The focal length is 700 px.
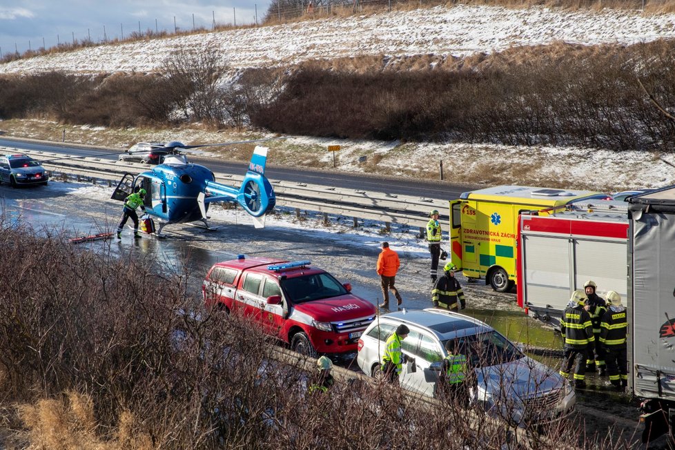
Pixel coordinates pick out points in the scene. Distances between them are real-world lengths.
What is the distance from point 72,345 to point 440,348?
4842 millimetres

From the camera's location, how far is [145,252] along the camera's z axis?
69.3 ft

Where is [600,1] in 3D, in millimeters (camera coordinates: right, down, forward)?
(19845, -16880, 52875)

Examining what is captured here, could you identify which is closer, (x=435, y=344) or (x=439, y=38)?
(x=435, y=344)

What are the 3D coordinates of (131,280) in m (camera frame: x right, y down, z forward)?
(-2.74, 0.74, 9.33)

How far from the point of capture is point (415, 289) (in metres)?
16.5

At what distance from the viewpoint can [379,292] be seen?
16.4 m

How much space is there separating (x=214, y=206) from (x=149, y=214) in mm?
5026

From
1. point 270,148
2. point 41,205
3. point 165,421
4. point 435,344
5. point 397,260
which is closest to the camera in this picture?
point 165,421

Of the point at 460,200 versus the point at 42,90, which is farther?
the point at 42,90

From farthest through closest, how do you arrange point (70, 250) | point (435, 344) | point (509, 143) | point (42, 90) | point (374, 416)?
point (42, 90), point (509, 143), point (70, 250), point (435, 344), point (374, 416)

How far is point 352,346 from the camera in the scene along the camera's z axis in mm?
11984

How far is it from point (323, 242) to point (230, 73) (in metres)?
48.8

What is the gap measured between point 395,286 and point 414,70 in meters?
38.5

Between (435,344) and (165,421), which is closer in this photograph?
(165,421)

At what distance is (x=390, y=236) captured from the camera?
74.2 feet

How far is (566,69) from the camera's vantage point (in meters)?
39.3

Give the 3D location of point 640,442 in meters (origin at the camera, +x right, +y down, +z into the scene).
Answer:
(3.72, 2.67, 8.60)

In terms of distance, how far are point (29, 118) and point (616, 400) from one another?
78.9 m

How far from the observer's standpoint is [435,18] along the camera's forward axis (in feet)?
206

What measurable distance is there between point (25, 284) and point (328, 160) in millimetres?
35747

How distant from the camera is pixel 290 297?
41.4ft

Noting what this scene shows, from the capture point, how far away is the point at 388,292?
16422mm
